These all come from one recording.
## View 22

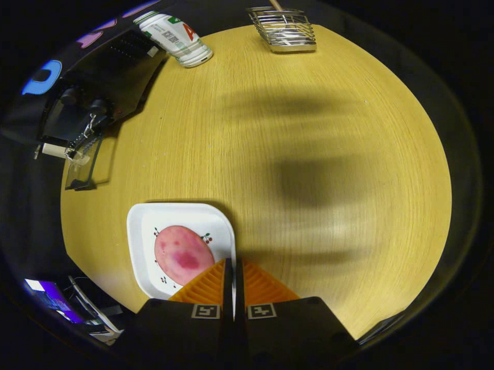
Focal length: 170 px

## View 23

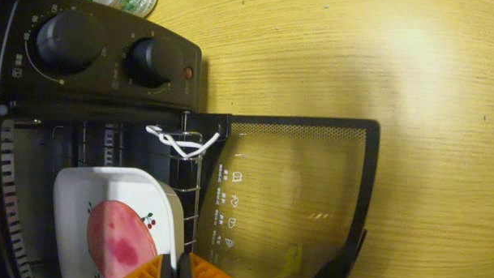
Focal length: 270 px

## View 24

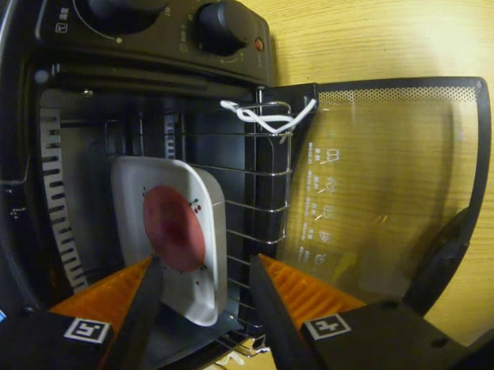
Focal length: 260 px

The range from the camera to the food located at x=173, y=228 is 19.1 centimeters.
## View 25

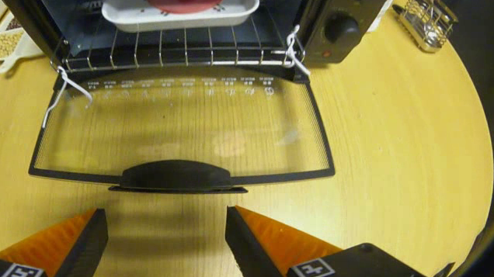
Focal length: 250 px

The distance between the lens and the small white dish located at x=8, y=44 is 22.0 centimeters.
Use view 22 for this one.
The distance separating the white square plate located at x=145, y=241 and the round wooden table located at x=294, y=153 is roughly 21.9 centimeters.
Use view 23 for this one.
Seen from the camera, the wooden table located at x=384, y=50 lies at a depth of 17.5 centimeters.
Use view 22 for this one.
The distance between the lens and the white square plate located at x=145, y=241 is 18.4 centimeters.
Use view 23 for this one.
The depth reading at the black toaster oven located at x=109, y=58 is 13.3 centimeters.
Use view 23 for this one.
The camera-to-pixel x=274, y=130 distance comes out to 17.6 centimeters.
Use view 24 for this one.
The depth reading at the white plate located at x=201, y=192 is 16.0 centimeters.
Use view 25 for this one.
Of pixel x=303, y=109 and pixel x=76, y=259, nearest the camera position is pixel x=76, y=259.
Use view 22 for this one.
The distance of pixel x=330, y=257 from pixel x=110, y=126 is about 46.8 centimeters.
